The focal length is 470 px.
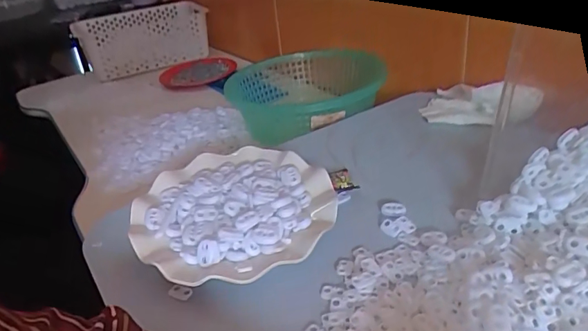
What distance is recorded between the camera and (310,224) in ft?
1.289

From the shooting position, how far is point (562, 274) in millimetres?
311

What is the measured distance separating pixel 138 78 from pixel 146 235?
725mm

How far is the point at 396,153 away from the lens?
52.1 centimetres

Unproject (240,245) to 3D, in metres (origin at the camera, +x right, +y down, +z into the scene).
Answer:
(-0.044, 0.065, 0.379)

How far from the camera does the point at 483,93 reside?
1.731ft

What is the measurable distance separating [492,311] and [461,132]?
0.890 ft

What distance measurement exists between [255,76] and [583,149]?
0.510 metres

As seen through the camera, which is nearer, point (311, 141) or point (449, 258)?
point (449, 258)

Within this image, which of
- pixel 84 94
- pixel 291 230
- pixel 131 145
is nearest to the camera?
pixel 291 230

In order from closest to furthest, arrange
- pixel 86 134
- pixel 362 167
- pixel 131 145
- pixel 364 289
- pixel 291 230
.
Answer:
pixel 364 289 → pixel 291 230 → pixel 362 167 → pixel 131 145 → pixel 86 134

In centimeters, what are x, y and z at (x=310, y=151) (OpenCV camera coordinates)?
(1.9, -1.5, 52.9)

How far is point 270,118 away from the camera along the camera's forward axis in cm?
63.7

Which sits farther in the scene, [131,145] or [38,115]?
[38,115]

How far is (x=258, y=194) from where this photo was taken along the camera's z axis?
41.7 cm

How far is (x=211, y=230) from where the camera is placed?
0.390 metres

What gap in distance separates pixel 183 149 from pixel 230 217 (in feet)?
1.000

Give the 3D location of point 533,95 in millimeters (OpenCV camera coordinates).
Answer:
(261, -76, 509)

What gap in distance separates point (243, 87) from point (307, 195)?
34.2 centimetres

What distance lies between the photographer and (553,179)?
0.379 meters

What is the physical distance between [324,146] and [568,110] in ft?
0.820

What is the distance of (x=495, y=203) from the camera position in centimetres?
38.8

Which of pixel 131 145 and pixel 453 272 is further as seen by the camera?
pixel 131 145
